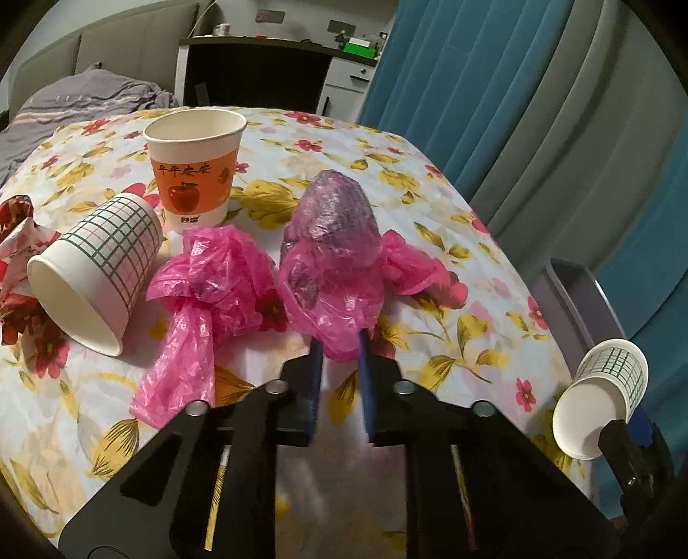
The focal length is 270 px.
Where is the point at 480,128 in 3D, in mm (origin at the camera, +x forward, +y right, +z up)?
(452, 306, 319)

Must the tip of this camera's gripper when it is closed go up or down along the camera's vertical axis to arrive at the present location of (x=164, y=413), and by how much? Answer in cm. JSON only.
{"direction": "down", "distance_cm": 2.4}

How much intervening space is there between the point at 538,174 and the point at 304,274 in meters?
0.481

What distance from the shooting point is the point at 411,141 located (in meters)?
0.756

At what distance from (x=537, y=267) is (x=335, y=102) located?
44.13 inches

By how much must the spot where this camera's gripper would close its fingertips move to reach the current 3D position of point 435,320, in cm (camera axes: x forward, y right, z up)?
(5.7, 7.1, -0.1)

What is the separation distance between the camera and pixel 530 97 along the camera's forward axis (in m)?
0.324

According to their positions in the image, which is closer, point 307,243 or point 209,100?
point 307,243

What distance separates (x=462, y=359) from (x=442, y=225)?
0.170 metres

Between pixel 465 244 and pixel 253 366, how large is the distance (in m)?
0.253

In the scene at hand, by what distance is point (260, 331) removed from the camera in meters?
0.143

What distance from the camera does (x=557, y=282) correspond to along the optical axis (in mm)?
218

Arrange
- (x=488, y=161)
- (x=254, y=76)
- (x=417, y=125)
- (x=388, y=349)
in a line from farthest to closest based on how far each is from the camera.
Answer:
(x=254, y=76), (x=417, y=125), (x=488, y=161), (x=388, y=349)

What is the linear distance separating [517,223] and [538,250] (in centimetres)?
7.1

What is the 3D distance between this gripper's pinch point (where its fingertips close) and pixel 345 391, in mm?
30

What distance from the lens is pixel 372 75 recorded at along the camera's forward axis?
97.0 centimetres

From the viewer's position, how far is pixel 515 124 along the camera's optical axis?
0.376 metres

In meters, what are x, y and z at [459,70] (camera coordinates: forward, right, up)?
(0.503, 0.323, 0.560)

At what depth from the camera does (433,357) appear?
16.4 centimetres

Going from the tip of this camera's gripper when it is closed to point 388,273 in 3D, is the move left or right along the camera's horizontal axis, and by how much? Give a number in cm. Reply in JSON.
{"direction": "right", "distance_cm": 3.2}

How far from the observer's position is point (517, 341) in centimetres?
19.9

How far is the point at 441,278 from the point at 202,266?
19.2 cm

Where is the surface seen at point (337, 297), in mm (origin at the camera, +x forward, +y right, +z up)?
(115, -2, -10)

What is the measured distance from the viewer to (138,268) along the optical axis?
0.355ft

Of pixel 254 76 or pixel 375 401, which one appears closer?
pixel 375 401

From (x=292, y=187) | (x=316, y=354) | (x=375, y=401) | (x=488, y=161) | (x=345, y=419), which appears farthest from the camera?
(x=488, y=161)

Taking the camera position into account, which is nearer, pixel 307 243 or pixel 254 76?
pixel 307 243
